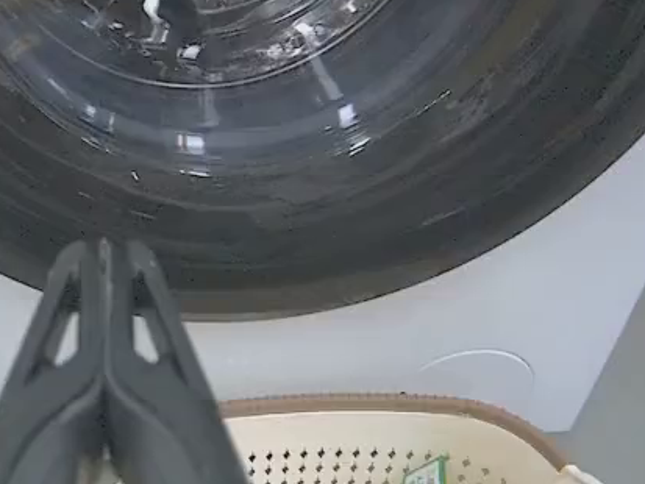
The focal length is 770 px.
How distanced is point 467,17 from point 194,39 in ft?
0.52

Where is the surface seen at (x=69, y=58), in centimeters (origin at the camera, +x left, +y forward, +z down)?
(15.0, 43.4, -11.0)

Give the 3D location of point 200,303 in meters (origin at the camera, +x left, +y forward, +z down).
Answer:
(0.078, 0.484, 0.040)

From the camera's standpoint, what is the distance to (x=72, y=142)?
0.43m

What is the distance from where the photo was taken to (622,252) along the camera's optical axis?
59.3cm

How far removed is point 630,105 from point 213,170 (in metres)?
0.23

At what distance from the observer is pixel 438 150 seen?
0.46 meters

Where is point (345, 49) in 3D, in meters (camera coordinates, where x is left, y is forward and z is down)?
(-0.012, 0.483, -0.118)

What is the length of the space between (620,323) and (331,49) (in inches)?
12.70

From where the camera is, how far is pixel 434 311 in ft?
1.94

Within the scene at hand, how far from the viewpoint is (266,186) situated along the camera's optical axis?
1.513ft

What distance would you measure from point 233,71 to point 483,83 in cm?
14.5

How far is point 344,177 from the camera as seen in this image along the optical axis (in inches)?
18.16

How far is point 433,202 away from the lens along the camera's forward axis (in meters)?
0.47

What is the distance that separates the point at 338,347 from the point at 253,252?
15.0cm

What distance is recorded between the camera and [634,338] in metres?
0.87

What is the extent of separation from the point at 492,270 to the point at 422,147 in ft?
0.50

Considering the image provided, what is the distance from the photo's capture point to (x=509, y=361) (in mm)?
644
